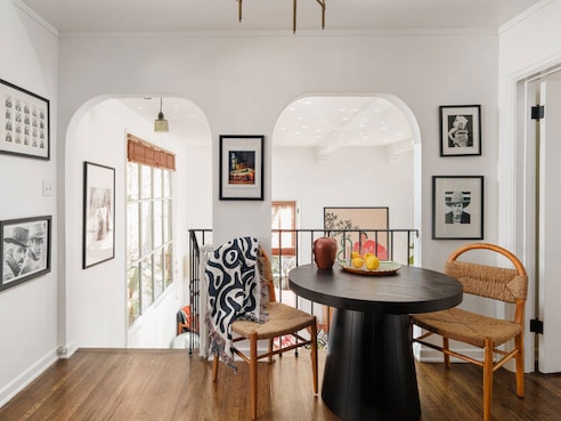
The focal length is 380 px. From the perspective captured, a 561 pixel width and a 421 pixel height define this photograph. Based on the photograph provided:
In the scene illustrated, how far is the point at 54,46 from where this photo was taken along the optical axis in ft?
8.82

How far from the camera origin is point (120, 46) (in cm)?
278

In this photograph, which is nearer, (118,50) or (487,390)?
(487,390)

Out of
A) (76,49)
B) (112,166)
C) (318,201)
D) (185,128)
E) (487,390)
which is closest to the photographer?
(487,390)

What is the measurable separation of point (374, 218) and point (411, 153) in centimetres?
154

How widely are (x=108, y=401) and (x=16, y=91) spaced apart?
198 cm

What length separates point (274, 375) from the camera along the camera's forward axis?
8.74 feet

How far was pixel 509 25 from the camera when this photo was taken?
9.16 ft

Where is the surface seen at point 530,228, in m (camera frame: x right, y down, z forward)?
(1.72, 0.12, 2.81)

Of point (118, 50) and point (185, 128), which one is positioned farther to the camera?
point (185, 128)

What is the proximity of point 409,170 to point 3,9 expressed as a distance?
7658mm

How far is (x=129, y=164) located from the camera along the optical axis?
484 cm

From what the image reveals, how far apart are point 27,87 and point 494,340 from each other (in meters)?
3.19

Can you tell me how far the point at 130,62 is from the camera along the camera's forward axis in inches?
110

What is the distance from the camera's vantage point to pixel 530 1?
251 cm

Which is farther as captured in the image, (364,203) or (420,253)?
(364,203)

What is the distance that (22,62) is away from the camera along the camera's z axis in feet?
7.64

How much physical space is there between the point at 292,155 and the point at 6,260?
6.57 meters

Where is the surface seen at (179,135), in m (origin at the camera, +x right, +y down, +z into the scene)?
(-1.85, -1.38, 6.85)

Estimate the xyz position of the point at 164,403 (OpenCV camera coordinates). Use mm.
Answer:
(-688, 1135, 2274)

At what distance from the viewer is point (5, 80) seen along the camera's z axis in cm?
216

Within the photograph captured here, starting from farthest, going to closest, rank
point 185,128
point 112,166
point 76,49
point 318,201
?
point 318,201 > point 185,128 > point 112,166 > point 76,49

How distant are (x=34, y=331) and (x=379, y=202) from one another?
278 inches
